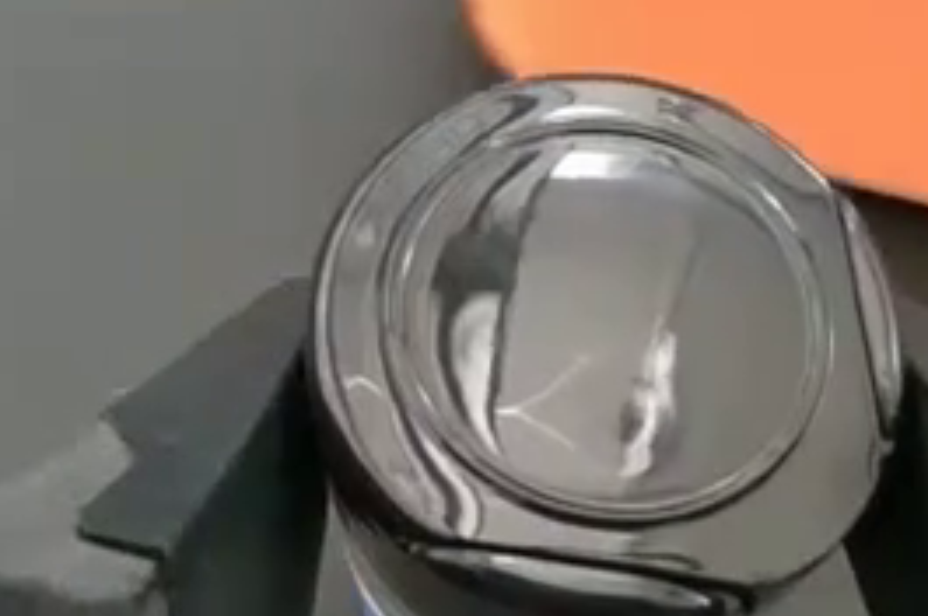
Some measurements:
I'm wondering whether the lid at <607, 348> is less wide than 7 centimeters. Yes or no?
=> Yes.
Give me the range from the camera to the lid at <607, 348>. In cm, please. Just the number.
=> 8.2
